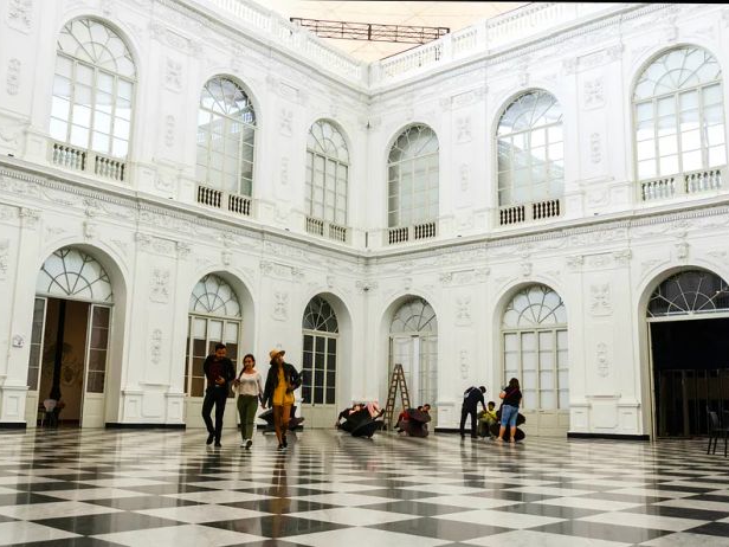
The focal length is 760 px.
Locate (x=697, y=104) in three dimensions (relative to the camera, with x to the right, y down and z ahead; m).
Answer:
(7.38, -3.74, 16.91)

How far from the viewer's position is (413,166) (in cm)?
2186

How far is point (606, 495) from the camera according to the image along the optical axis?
5.32 meters

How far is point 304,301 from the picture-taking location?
20.1 metres

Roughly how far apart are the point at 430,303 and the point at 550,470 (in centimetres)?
1294

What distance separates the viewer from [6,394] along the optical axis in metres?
13.9

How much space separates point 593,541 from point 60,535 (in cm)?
227

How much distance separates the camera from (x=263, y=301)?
62.3 ft

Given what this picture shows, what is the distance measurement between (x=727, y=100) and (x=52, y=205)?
1415cm

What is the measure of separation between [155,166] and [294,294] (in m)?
4.95

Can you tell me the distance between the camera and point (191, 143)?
17969mm

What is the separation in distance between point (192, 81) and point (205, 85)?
0.59 m

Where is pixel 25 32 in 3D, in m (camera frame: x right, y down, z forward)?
(-6.64, -4.72, 14.95)

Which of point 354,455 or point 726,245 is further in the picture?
point 726,245

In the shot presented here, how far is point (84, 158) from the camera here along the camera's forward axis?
1595 centimetres

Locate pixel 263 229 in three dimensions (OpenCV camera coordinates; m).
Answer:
(-2.53, -1.11, 19.05)

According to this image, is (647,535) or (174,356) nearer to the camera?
(647,535)

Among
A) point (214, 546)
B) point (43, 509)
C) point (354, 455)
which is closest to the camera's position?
point (214, 546)

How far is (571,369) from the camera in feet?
57.9

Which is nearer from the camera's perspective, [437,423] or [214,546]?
[214,546]

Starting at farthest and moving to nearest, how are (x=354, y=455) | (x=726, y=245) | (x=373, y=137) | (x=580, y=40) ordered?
(x=373, y=137), (x=580, y=40), (x=726, y=245), (x=354, y=455)

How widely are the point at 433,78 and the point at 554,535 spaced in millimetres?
19160

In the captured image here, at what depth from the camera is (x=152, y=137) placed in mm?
17156
